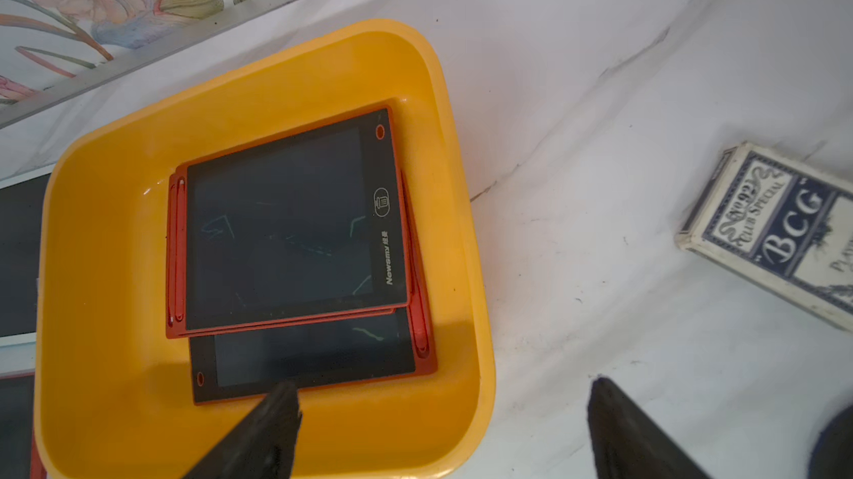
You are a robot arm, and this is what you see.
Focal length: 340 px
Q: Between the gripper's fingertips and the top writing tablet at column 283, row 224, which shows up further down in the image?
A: In the image, the gripper's fingertips appear further down.
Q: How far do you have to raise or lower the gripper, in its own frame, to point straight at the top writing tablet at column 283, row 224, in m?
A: Go 0.038 meters down.
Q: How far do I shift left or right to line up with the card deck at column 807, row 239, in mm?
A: Looks like 196 millimeters right.
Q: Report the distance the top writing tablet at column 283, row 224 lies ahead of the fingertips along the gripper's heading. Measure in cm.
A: 17.5 centimeters in the pointing direction.
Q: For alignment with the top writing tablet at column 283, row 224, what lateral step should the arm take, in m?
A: It comes to 0.124 meters left.
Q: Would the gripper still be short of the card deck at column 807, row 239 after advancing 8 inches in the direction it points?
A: no
